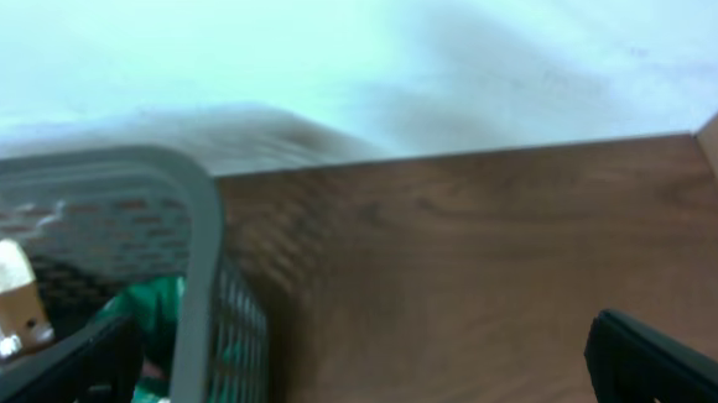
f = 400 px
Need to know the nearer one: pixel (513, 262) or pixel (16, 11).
Pixel (16, 11)

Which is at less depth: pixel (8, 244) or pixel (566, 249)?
Pixel (8, 244)

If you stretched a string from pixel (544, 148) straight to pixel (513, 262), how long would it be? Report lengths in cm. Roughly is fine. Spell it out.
Eighteen centimetres

